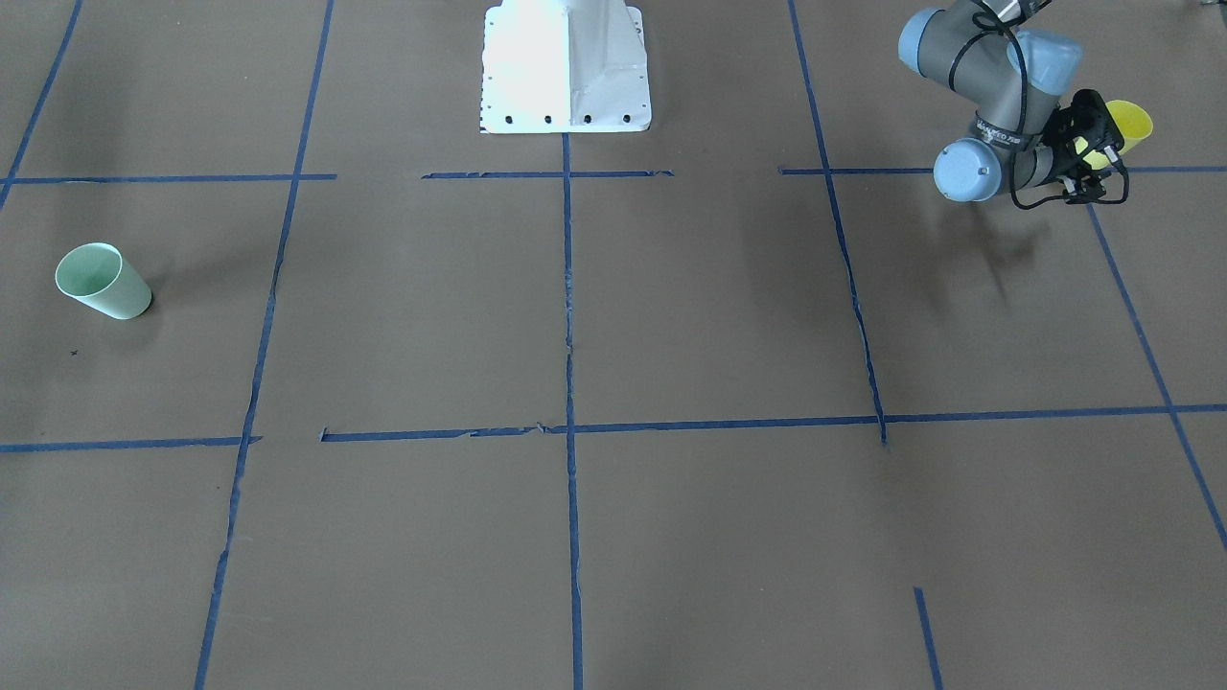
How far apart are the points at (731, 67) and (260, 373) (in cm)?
86.0
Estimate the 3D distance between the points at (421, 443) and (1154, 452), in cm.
93.7
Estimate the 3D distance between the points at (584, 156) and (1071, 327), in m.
0.74
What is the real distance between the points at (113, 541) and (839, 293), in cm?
95.4
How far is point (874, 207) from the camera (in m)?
1.00
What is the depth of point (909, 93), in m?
1.09
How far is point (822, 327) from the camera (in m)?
0.91
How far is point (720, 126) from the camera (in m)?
1.05
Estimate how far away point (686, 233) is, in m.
0.96
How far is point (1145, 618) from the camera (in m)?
0.78
